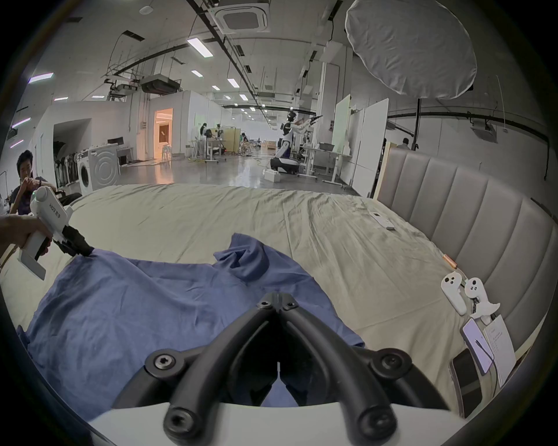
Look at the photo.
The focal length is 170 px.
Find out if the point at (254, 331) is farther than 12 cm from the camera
No.
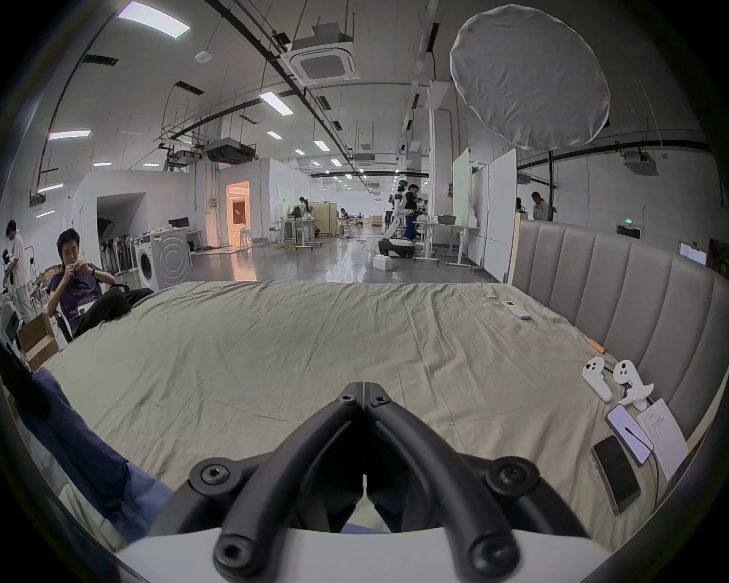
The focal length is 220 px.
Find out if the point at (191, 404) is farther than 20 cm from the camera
Yes.
